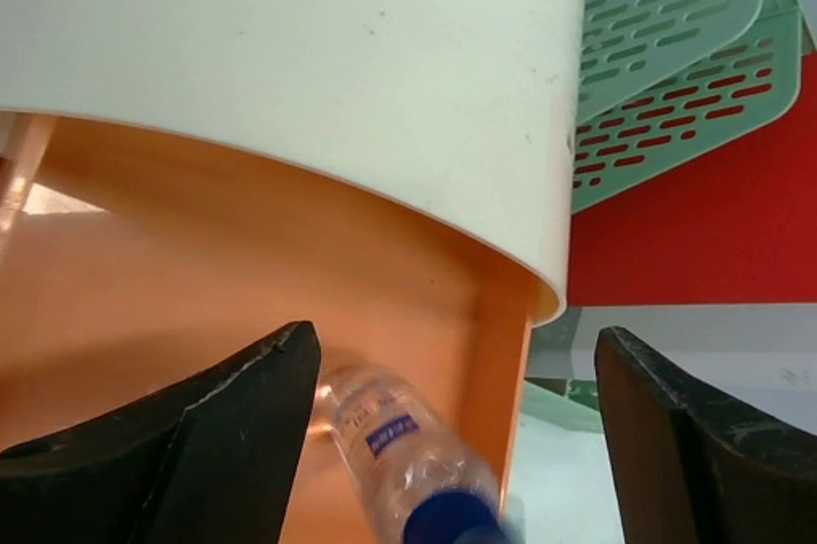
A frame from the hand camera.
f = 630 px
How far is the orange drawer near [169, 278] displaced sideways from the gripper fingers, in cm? 8.2 cm left, more or less.
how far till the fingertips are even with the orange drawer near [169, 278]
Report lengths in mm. Looks like 27 mm.
